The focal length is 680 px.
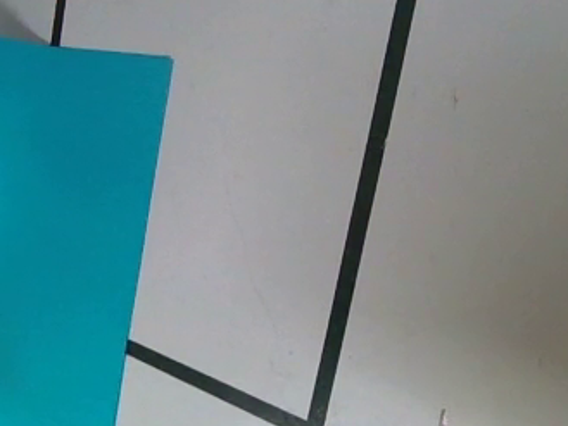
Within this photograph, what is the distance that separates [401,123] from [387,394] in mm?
52

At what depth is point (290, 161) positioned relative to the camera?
0.143 metres

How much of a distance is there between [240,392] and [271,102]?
0.208 feet

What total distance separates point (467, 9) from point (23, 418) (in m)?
0.155

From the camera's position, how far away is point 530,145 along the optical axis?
0.118 m

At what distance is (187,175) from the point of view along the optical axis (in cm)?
15.8

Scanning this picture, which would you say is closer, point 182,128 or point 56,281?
point 182,128

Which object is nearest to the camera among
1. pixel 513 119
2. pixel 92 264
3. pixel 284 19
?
pixel 513 119

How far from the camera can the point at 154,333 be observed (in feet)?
0.535

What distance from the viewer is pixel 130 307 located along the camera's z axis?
0.168m

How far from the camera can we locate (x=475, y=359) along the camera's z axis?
4.78 inches

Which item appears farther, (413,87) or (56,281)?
(56,281)

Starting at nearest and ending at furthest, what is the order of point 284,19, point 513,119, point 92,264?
point 513,119, point 284,19, point 92,264

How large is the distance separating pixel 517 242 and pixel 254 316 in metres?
0.057

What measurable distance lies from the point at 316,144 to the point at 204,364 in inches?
2.23

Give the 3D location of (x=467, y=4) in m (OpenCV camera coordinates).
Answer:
(0.032, -0.037, 0.124)

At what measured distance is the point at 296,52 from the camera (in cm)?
14.3

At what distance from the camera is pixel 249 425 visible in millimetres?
148

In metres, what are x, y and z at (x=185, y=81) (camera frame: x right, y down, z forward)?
(-0.023, -0.030, 0.159)

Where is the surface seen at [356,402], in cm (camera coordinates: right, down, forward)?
(1.4, 3.7, 13.4)

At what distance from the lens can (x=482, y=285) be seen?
0.121m

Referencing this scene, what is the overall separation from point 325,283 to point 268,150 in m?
0.031

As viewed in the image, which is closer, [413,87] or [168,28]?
[413,87]
